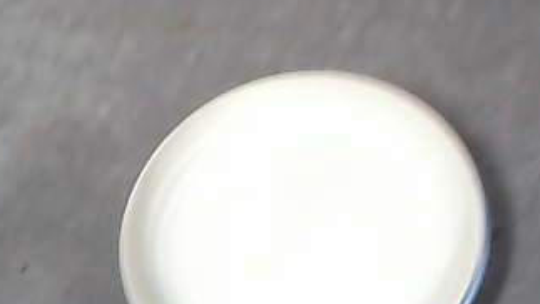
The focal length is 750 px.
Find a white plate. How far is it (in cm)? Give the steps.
Location: (303, 234)
Edge pixels: (121, 238), (487, 238)
Apparent size = 487 - 121 = 366 px
Actual size ≈ 21.0 cm
Depth = focal length · actual size / apparent size = 750 · 21.0 / 366 = 43.0 cm
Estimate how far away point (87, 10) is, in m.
0.622
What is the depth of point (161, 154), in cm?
48.8
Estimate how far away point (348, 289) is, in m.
0.422
